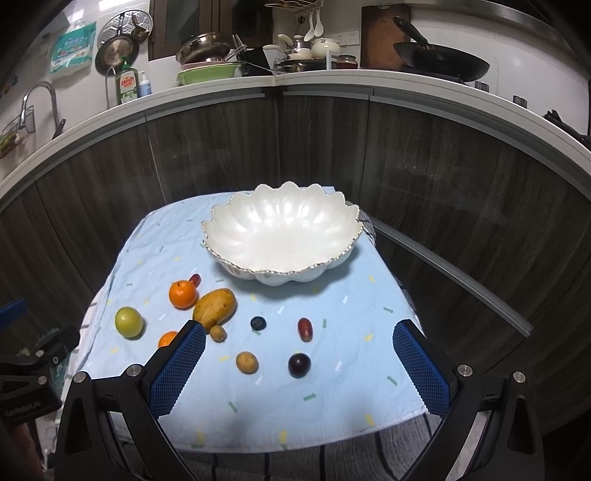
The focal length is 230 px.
Question: depth check: the red grape near column 305, row 328 vs the dark plum near column 299, row 365, which is farther
Answer: The red grape.

Question: What's the range from the camera to the yellow mango near column 215, row 309?
Answer: 0.288 metres.

Question: The white scalloped bowl near column 283, row 237 to the dark plum near column 299, row 365, how far?
Answer: 0.263 metres.

Question: So how far is the green apple near column 128, row 322 from the yellow mango near column 215, row 309?
Answer: 0.141 metres.

Question: is the light blue cloth near column 332, row 389 nearer to camera compared to the blueberry near column 258, row 323
Answer: Yes.

